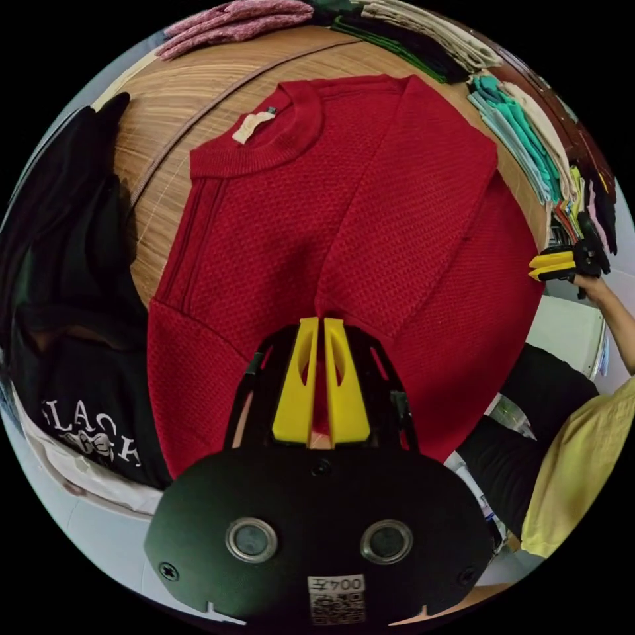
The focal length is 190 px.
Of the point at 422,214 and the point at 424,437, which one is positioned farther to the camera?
the point at 424,437

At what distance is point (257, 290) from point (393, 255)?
0.152 m

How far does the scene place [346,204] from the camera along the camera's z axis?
0.571 ft

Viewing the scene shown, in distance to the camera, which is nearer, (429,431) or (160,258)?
(160,258)

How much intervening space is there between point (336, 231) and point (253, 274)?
9.7 centimetres

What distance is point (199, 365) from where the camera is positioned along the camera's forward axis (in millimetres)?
187

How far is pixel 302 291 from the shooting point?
192 millimetres

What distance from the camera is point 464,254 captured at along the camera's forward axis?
203mm

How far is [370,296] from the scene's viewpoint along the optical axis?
196mm

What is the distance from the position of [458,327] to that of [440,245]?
0.394 feet

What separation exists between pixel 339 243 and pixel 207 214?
0.146 meters

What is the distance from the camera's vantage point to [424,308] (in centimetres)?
21.5

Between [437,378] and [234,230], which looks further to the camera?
[437,378]

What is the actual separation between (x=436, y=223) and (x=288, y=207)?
6.98 inches

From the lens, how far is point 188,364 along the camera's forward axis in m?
0.181

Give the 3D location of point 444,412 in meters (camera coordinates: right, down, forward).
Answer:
(0.222, 0.155, 0.264)

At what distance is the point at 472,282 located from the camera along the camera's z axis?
21.4 centimetres

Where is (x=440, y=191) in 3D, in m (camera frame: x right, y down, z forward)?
(0.157, -0.172, 0.175)

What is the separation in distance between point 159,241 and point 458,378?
1.528 ft

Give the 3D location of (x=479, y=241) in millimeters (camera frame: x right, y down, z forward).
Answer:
(240, -124, 201)

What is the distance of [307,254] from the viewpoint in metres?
0.183
